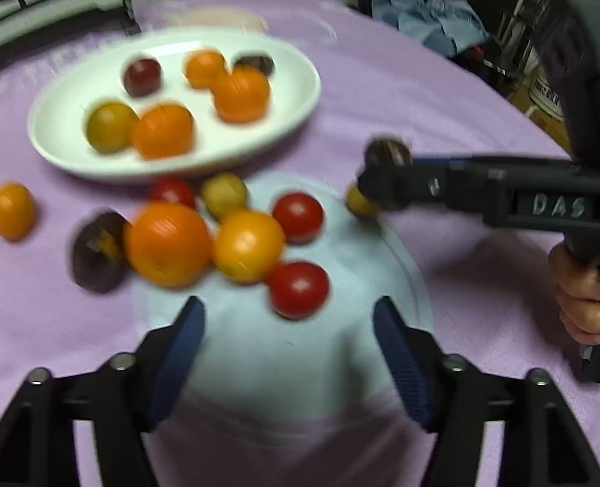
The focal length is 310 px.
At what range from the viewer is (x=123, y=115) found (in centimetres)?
17.3

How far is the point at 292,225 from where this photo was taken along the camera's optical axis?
16.6 cm

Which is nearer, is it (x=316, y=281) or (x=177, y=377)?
(x=177, y=377)

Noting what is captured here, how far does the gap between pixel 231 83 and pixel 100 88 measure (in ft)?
0.52

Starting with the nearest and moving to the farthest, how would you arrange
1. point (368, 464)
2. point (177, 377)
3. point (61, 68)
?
1. point (177, 377)
2. point (368, 464)
3. point (61, 68)

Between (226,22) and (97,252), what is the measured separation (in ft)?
1.36

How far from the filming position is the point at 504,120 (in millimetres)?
330

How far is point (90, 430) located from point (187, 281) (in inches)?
3.66

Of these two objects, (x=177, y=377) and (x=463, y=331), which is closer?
(x=177, y=377)

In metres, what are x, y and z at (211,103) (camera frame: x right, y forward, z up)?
(-0.076, 0.243, 0.120)

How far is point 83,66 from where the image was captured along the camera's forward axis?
22.5cm

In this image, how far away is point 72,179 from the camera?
17.8 centimetres

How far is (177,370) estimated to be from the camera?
0.08m

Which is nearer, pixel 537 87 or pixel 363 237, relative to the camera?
pixel 363 237

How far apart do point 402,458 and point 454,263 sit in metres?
0.12

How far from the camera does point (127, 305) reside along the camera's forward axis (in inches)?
5.63

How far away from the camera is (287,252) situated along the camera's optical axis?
0.18 m

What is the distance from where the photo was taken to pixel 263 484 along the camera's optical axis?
105mm

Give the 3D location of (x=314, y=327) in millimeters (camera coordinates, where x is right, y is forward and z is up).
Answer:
(8, 155, -43)

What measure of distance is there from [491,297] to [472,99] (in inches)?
11.79

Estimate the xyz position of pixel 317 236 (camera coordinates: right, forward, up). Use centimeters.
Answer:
(1.1, 18.8, 0.4)

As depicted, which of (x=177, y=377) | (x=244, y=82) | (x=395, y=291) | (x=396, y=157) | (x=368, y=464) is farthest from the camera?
(x=244, y=82)

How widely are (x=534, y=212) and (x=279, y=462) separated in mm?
138
